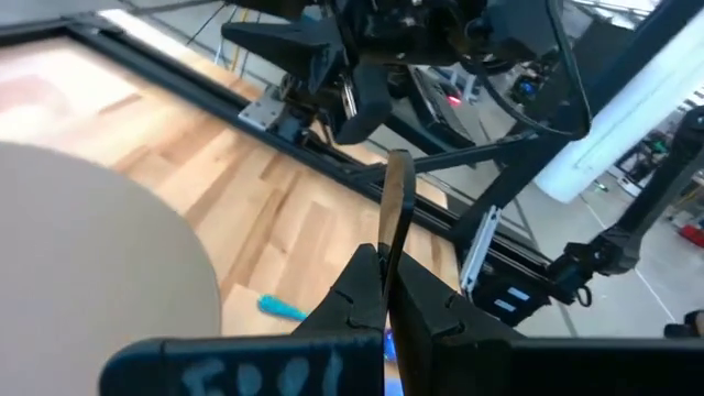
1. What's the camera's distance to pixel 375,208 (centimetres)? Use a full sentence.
Pixel 375,208 sits 62.2 centimetres from the camera.
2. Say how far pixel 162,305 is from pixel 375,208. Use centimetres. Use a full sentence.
The segment joining pixel 162,305 and pixel 375,208 has a length of 37.6 centimetres.
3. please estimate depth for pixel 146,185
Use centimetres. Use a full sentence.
Pixel 146,185 lies at roughly 41.2 centimetres from the camera.
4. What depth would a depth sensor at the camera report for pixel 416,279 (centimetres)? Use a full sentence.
Along the camera's viewing axis, pixel 416,279 is 8.2 centimetres out.
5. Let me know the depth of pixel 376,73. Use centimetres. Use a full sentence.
Seen from the camera, pixel 376,73 lies at a depth of 24.1 centimetres.
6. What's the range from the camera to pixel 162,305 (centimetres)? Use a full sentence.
The depth of pixel 162,305 is 32.2 centimetres.
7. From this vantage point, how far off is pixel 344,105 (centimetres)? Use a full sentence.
From where the picture was taken, pixel 344,105 is about 25.8 centimetres away.
